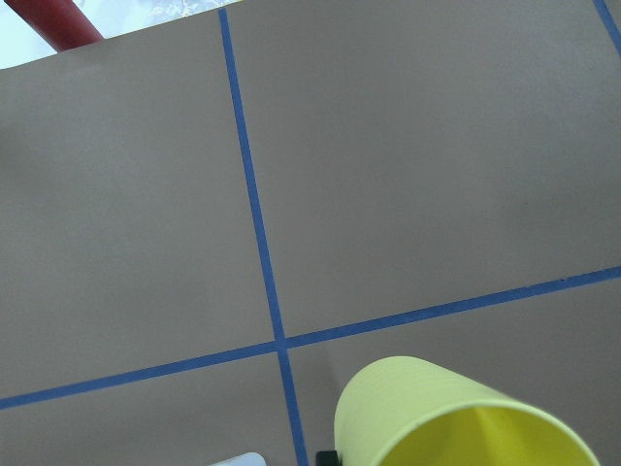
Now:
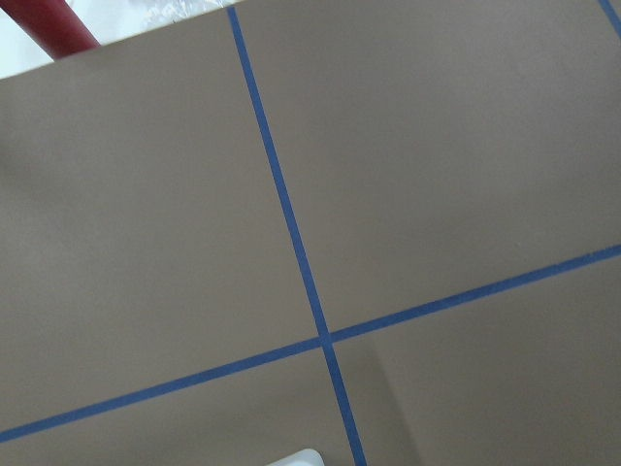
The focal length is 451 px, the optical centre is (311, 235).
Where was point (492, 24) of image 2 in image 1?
[483, 33]
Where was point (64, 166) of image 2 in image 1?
[51, 156]
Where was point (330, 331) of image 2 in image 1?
[286, 337]
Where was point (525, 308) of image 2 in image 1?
[488, 329]
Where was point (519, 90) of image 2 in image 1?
[505, 102]
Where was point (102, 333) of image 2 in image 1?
[68, 320]
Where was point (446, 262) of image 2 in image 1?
[411, 275]
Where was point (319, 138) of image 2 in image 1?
[296, 141]
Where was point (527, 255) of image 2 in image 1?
[495, 274]
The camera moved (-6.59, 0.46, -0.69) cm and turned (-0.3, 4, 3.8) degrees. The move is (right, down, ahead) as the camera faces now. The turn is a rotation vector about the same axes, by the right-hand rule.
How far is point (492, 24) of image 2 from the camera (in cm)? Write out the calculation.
In image 1: (483, 33)
Lens distortion: small
Corrected for the turn = (483, 33) rotated by (0.3, -4, -3.8) degrees = (435, 25)
Disparity in x = 435 − 492 = -57 px
Pixels from centre = 435 − 311 = 124 px
Depth = (focal length × move right − pixels from centre × move ahead) ÷ disparity = (451 × (-6.59) − 124 × (-0.69)) ÷ (-57) = (-2972.09 − (-85.56)) ÷ (-57) = -2886.53 ÷ (-57) = 50.6 cm
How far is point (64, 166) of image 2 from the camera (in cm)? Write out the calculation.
In image 1: (51, 156)
Lens distortion: small
Corrected for the turn = (51, 156) rotated by (0.3, -4, -3.8) degrees = (2, 169)
Disparity in x = 2 − 64 = -62 px
Pixels from centre = 2 − 311 = -309 px
Depth = (focal length × move right − pixels from centre × move ahead) ÷ disparity = (451 × (-6.59) − (-309) × (-0.69)) ÷ (-62) = (-2972.09 − 213.21) ÷ (-62) = -3185.3 ÷ (-62) = 51.4 cm
